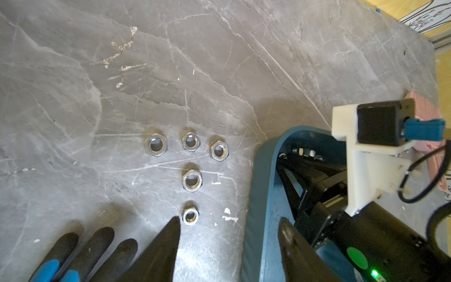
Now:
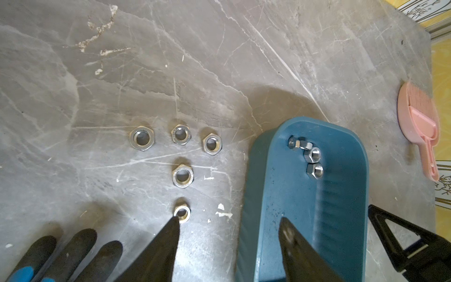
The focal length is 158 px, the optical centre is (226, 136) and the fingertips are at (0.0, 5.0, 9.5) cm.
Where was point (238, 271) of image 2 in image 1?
[243, 274]
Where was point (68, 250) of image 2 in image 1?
[90, 245]
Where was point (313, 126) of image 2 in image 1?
[316, 134]
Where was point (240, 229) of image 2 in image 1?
[246, 233]
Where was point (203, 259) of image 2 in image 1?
[210, 261]
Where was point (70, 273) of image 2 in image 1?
[91, 266]
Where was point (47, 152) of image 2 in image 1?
[73, 157]
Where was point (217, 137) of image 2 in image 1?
[224, 144]
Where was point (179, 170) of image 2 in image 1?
[189, 175]
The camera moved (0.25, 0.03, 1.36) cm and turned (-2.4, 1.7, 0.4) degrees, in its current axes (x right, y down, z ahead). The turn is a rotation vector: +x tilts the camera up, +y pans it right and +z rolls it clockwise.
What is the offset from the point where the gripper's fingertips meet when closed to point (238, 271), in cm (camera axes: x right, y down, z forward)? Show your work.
Same point in image 1: (243, 274)
Lens distortion: small
Without the rotation = (243, 274) rotated by (2.4, -1.7, -0.4) degrees = (239, 262)
Parallax in y = 262 - 271 = -9 px, too small to triangulate
Estimated depth ≈ 19.2 cm
Right of the camera ≈ 1.4 cm
Down from the camera ≈ 15.4 cm
Offset = (right, down, depth) - fingertips = (1.4, 15.4, 19.2) - (0.0, 5.0, 9.5) = (1.4, 10.4, 9.7) cm
Between the fingers? no
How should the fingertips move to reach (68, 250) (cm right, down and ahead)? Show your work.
Same point in image 1: (90, 245)
Lens distortion: small
Without the rotation = (90, 245) rotated by (2.4, -1.7, -0.4) degrees = (86, 239)
Parallax in x = 86 - 68 = 18 px
Pixels from centre = 86 - 226 = -140 px
Depth = (focal length × move right - pixels from centre × move ahead) / parallax = (158 × 0.25 - (-140) × 1.36) / 18 = (39.5 - (-190.4)) / 18 = 229.9 / 18 = 12.8 cm
Right of the camera ≈ -12.8 cm
Down from the camera ≈ 8.7 cm
Offset = (right, down, depth) - fingertips = (-12.8, 8.7, 12.8) - (0.0, 5.0, 9.5) = (-12.8, 3.7, 3.3) cm
Between the fingers? no
